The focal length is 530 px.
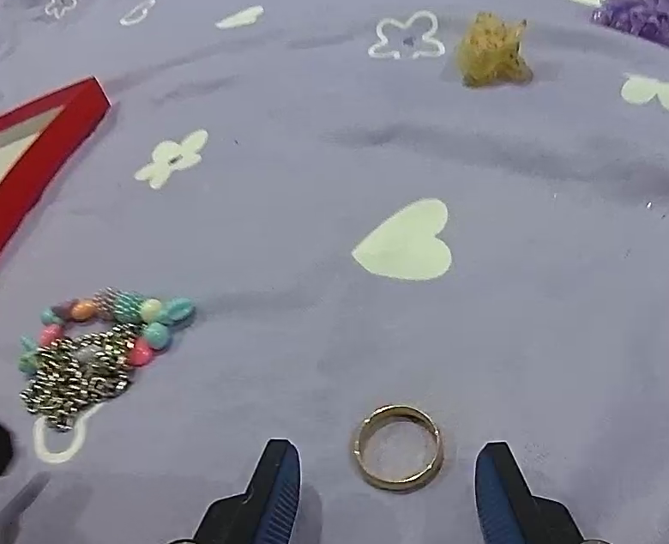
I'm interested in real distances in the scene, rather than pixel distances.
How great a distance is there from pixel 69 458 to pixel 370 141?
176mm

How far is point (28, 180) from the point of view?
29.4 cm

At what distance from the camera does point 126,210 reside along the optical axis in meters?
0.252

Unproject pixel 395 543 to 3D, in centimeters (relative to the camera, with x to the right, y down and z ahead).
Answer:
(1.4, 6.5, 11.4)

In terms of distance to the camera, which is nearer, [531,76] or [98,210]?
[531,76]

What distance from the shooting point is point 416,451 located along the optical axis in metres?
0.132

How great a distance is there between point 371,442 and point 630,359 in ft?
0.252

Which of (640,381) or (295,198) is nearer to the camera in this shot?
(640,381)

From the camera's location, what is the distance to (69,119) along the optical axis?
0.323 metres

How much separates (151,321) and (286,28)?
226 mm

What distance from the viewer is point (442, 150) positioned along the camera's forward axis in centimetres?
21.0

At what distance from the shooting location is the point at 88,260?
236 mm

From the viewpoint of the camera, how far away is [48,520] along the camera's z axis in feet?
0.462

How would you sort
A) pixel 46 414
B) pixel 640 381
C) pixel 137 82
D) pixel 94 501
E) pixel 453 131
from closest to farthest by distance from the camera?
pixel 640 381 < pixel 94 501 < pixel 46 414 < pixel 453 131 < pixel 137 82

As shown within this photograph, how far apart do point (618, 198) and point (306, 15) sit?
0.248 m

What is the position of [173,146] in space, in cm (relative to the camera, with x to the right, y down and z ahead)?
(-8.9, -7.0, 27.7)

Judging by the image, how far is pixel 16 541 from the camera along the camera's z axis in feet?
0.449

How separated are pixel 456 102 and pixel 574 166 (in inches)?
2.84

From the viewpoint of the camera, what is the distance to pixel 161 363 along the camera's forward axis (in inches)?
7.14

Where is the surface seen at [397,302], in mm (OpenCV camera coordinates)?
(20, 10, 170)

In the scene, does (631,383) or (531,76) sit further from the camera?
(531,76)

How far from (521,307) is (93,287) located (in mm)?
179

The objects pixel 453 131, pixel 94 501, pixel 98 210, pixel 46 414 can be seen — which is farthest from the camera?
pixel 98 210
